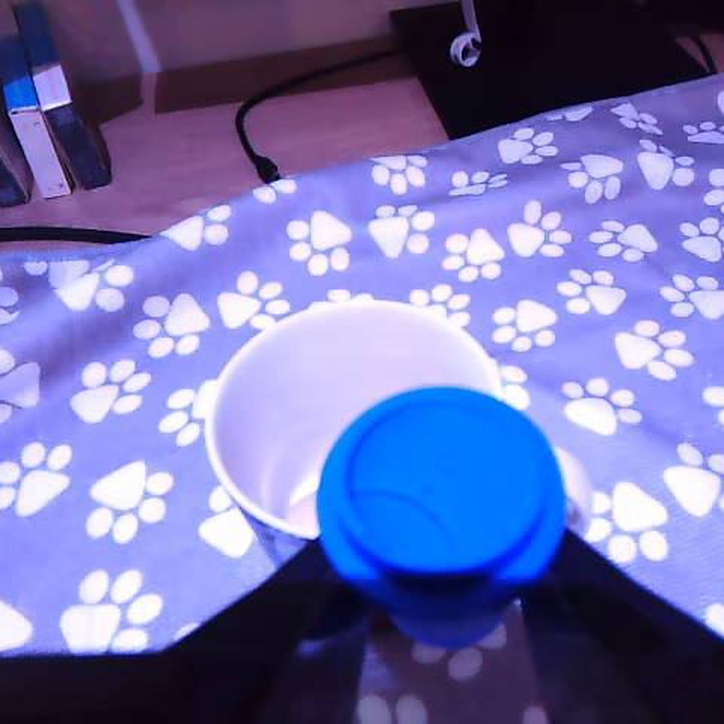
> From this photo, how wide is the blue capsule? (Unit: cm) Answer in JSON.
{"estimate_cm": 3.3}
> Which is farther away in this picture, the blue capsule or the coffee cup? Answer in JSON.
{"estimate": "coffee cup"}
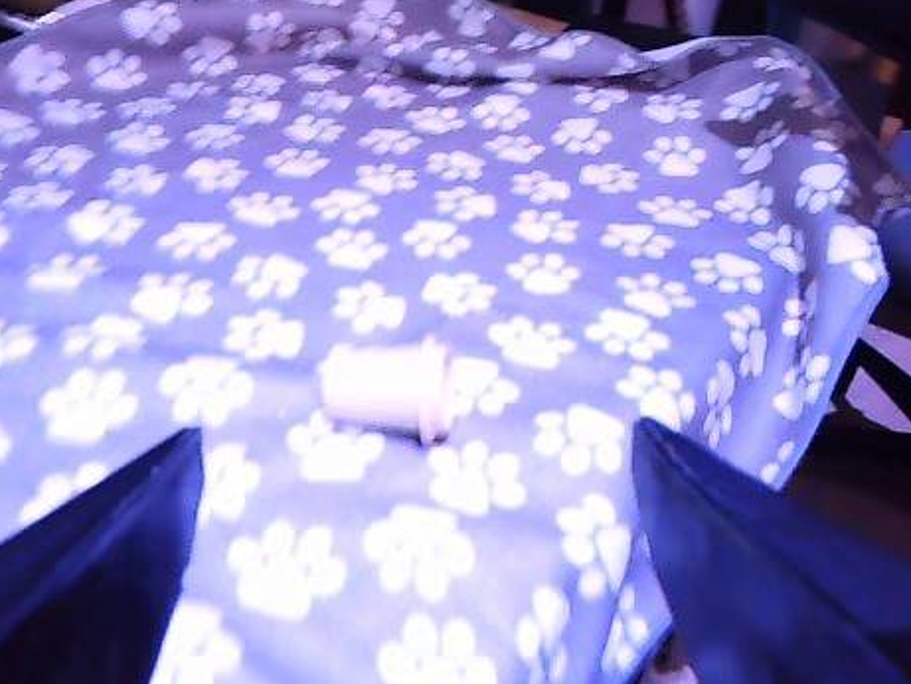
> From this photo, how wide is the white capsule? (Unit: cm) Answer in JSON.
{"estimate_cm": 3.1}
